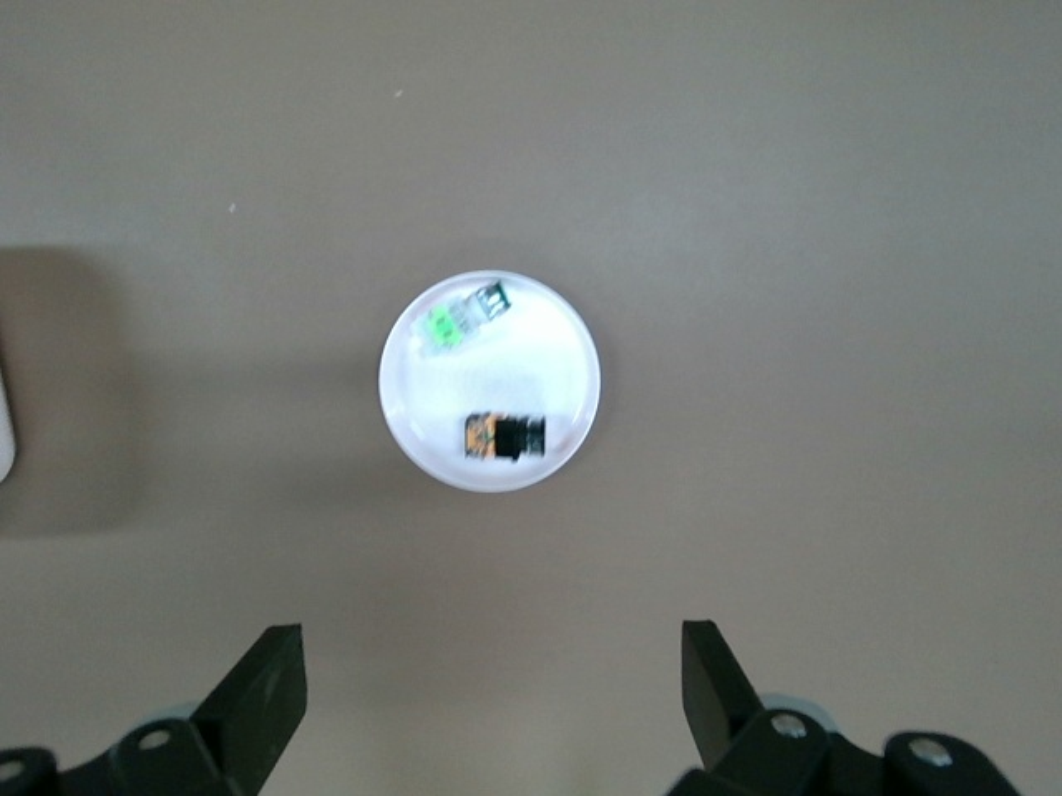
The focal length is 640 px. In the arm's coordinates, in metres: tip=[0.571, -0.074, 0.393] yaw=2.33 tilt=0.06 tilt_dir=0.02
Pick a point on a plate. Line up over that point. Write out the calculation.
Plate: at (528, 364)
Spot straight below the gripper: (536, 395)
Error right in the picture ≈ -0.006 m
Error up in the picture ≈ 0.027 m
Picture right, in the arm's axes = (cos(yaw), sin(yaw)) = (cos(2.33), sin(2.33)) = (-0.688, 0.725)
Picture up, in the arm's axes = (-sin(yaw), cos(yaw)) = (-0.725, -0.688)
Move = error right × picture right + error up × picture up = -0.006 × (-0.688, 0.725) + 0.027 × (-0.725, -0.688) = (-0.015, -0.023) m
New position = tip + move = (0.571, -0.074) + (-0.015, -0.023) = (0.556, -0.097) m
Length of the move = √((-0.015)² + (-0.023)²) = 0.027 m
Lined up before the move (within 0.02 m)? 0.027 ≥ 0.02, so no
